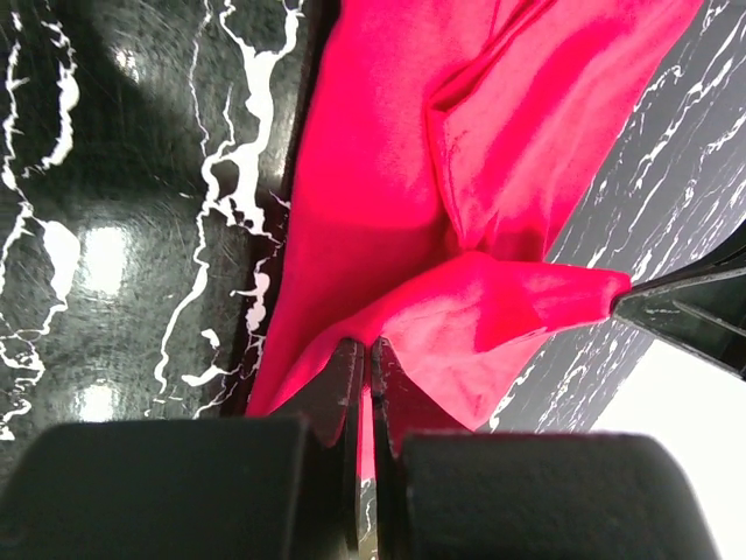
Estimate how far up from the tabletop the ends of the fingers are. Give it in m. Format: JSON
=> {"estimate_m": 0.058}
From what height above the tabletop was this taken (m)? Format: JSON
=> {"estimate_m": 0.143}
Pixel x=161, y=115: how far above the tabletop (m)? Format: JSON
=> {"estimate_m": 0.000}
